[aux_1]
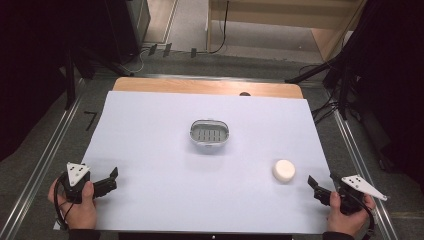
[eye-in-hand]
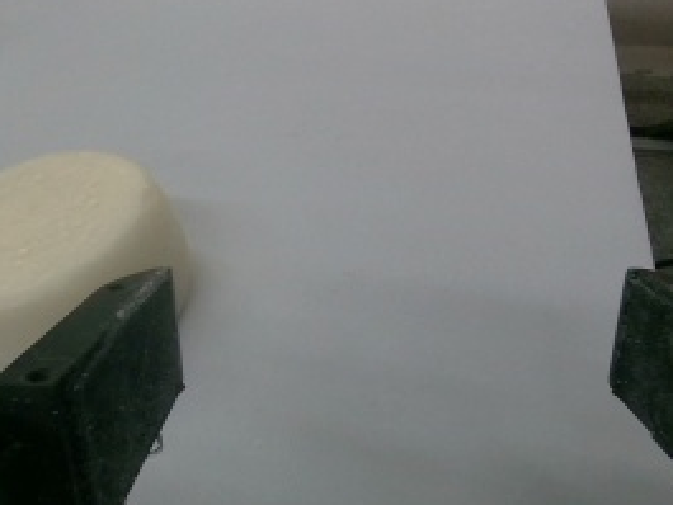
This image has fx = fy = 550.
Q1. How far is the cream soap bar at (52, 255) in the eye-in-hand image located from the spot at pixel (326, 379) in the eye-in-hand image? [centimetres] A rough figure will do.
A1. Straight line: 7 centimeters.

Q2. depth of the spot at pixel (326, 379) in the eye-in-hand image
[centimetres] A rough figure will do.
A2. It's roughly 14 centimeters from the lens.

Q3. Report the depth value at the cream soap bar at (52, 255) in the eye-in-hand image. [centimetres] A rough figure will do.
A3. It's roughly 13 centimeters from the lens.

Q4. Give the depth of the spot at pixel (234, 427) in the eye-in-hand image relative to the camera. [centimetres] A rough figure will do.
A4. I'd say 13 centimeters.

